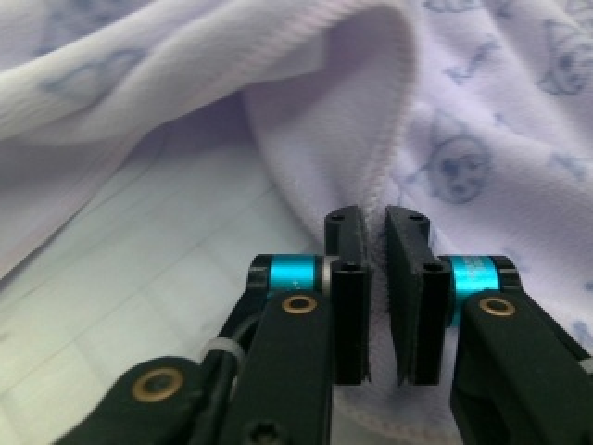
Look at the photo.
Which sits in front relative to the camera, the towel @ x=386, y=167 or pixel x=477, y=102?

towel @ x=386, y=167

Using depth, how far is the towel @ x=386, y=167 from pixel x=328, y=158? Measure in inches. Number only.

0.6

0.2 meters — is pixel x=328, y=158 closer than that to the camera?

Yes.

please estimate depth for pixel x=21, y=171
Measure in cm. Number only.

11.7

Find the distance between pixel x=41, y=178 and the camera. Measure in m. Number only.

0.121

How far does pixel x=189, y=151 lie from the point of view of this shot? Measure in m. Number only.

0.142

